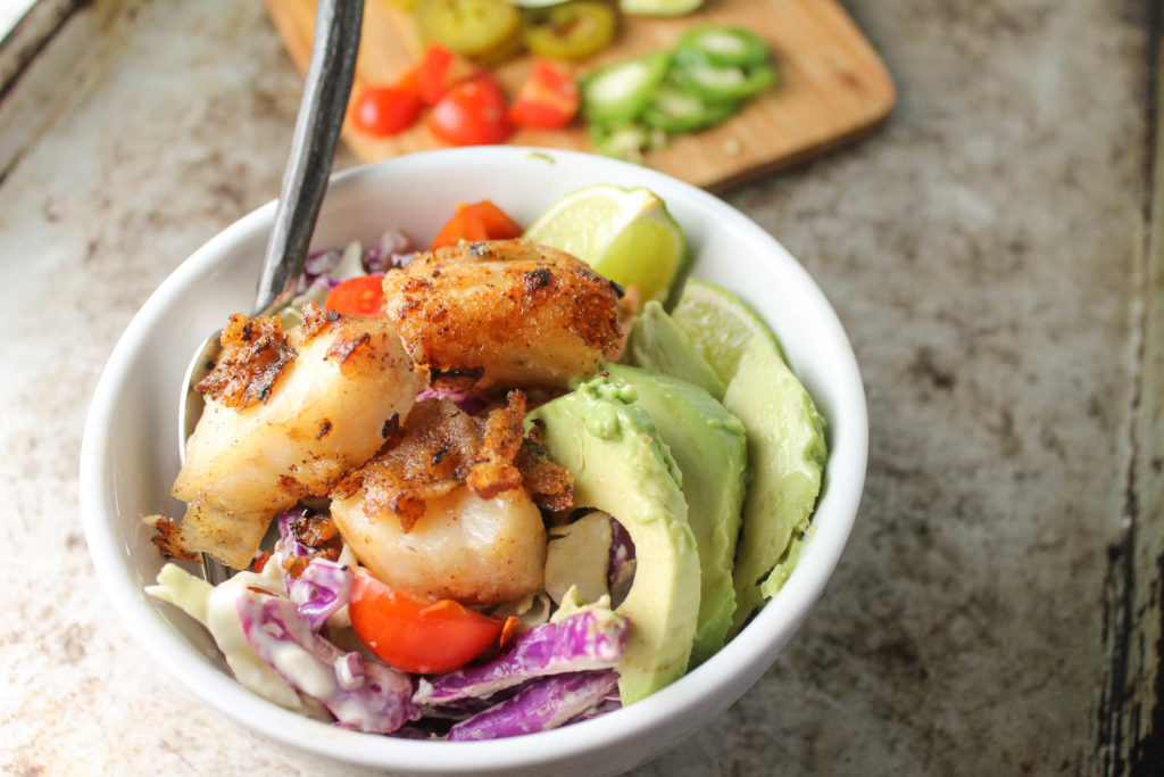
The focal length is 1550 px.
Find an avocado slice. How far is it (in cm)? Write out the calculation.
Location: (645, 514)
Endpoints: (591, 381), (678, 677)
Size in the image = sqrt((678 - 591)^2 + (677 - 381)^2) = 309 px
True size: about 5.5 cm
Distance = focal length * true size / size in the image = 1550 * 5.5 / 309 = 27.6 cm
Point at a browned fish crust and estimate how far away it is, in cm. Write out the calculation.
Location: (502, 313)
Endpoints: (389, 304), (622, 325)
Size in the image = sqrt((622 - 389)^2 + (325 - 304)^2) = 234 px
True size: about 4.6 cm
Distance = focal length * true size / size in the image = 1550 * 4.6 / 234 = 30.5 cm
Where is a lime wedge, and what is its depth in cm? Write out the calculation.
Location: (617, 236)
Endpoints: (548, 209), (683, 261)
Size in the image = sqrt((683 - 548)^2 + (261 - 209)^2) = 145 px
True size: about 3.2 cm
Distance = focal length * true size / size in the image = 1550 * 3.2 / 145 = 34.2 cm
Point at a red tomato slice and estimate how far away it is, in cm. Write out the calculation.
Location: (418, 628)
Endpoints: (348, 609), (488, 646)
Size in the image = sqrt((488 - 348)^2 + (646 - 609)^2) = 145 px
True size: about 2.7 cm
Distance = focal length * true size / size in the image = 1550 * 2.7 / 145 = 28.9 cm
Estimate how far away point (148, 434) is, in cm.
32.0
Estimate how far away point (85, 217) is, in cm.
45.4
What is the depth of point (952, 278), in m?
0.453
